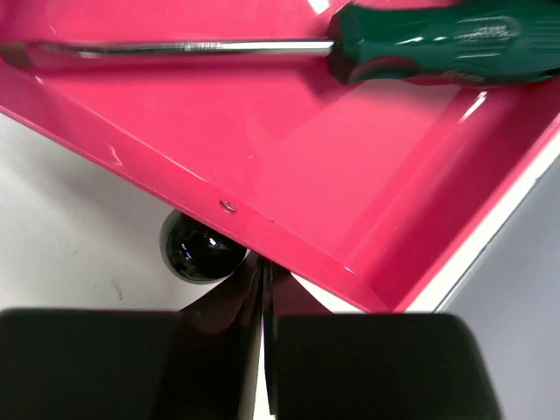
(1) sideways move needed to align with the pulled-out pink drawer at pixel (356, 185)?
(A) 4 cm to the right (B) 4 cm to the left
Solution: (A) 4 cm to the right
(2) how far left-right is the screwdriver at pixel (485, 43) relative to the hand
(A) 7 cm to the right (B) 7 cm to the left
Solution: (A) 7 cm to the right
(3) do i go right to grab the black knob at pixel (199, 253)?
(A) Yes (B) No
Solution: (B) No
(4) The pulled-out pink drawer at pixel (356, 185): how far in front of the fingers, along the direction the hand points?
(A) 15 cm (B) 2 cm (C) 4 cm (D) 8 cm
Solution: (B) 2 cm
